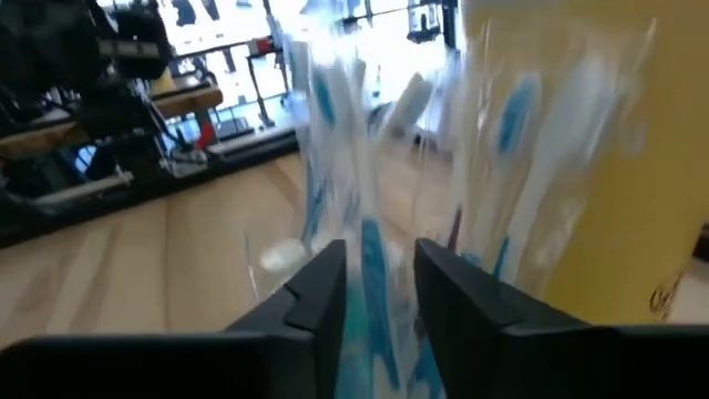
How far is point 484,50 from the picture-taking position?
0.127m

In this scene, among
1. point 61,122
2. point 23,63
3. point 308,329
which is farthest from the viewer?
point 61,122

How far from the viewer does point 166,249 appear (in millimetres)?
380

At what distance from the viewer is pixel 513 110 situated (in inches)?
4.49

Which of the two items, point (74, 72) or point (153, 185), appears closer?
point (74, 72)

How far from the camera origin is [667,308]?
0.524ft

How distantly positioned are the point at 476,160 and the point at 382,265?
5.2cm

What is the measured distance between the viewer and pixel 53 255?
411mm

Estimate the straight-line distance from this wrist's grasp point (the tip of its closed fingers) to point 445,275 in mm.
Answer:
30

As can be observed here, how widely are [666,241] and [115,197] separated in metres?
0.573

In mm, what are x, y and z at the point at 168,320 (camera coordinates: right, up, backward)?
(-145, -99, -282)

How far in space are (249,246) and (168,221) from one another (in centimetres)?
15.1

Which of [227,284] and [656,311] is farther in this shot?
[227,284]

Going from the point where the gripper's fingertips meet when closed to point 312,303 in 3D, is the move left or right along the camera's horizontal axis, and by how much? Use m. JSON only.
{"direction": "left", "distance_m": 0.018}

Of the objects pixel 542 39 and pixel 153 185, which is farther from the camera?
pixel 153 185

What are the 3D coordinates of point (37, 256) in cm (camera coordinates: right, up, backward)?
(-37.0, -7.1, -41.5)

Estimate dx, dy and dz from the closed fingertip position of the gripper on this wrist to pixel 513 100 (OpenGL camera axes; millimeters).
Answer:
(41, 49, -6)

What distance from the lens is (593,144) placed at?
0.103 meters

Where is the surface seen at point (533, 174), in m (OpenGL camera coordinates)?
(0.056, 0.007, -0.110)

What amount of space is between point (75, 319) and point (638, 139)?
1.313 feet

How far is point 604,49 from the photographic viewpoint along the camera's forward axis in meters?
0.105

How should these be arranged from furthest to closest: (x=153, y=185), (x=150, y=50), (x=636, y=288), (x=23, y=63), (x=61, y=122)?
1. (x=61, y=122)
2. (x=153, y=185)
3. (x=150, y=50)
4. (x=23, y=63)
5. (x=636, y=288)

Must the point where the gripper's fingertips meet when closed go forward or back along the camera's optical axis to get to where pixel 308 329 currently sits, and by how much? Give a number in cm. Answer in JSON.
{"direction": "back", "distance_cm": 5.2}

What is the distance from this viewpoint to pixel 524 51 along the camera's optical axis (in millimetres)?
117

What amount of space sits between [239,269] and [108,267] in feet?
0.522

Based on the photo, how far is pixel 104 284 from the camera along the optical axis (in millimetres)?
342
